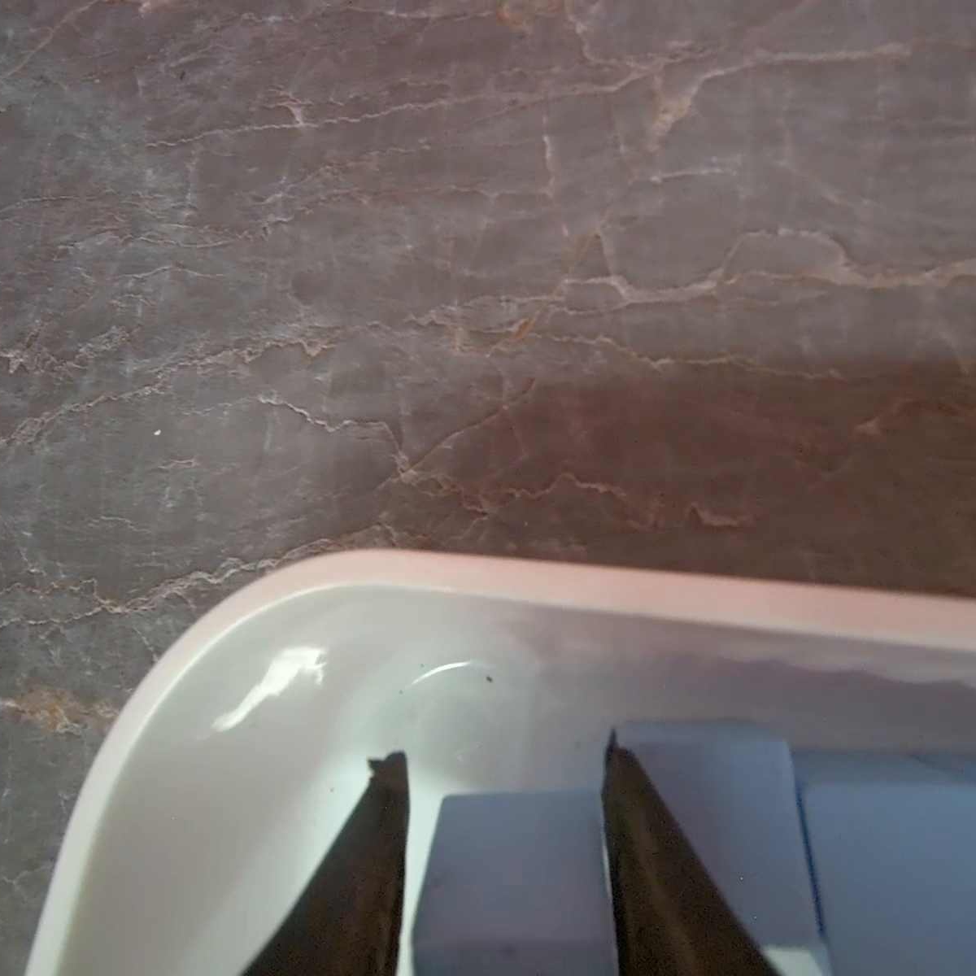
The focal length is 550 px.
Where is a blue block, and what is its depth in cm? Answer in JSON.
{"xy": [512, 872], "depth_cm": 7.9}
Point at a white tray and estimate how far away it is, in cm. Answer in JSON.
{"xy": [490, 584], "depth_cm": 8.1}
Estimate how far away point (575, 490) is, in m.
0.148
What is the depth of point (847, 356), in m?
0.142
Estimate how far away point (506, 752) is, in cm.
13.2
